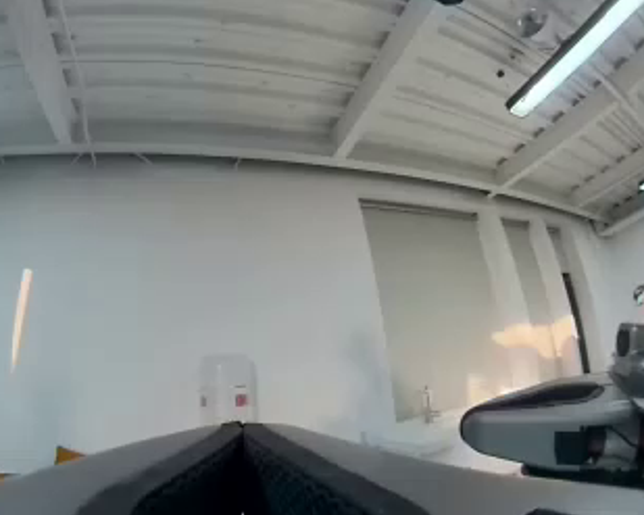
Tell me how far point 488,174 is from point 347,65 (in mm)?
2159

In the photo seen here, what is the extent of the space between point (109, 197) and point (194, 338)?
1.18 m

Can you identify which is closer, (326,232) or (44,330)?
(44,330)

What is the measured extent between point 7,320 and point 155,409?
108.5 cm

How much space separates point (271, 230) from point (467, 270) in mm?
2074

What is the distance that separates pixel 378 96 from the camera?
200.0 cm

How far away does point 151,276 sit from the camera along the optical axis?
1740mm

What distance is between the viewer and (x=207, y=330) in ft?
5.78

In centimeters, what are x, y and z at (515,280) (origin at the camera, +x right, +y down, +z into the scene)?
(205.6, 22.1, 323.5)

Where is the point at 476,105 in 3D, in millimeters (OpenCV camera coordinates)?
(1287, -1209, 2422)

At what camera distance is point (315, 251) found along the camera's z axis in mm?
2305

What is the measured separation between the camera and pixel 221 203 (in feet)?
7.07

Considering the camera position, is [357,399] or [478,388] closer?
[357,399]

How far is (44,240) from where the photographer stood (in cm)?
151.3

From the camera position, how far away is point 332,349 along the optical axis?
205.7 centimetres

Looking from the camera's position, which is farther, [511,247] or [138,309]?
[511,247]

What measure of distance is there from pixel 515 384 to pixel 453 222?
1741mm

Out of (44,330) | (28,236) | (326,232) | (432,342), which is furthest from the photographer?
(432,342)

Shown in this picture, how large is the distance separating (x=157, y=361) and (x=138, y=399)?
243 mm

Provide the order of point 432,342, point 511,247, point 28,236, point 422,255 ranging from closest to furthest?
point 28,236 < point 432,342 < point 422,255 < point 511,247

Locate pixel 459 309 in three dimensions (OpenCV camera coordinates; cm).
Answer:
(128.3, 46.5, 290.7)

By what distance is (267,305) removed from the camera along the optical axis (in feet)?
6.53

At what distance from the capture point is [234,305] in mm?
1895
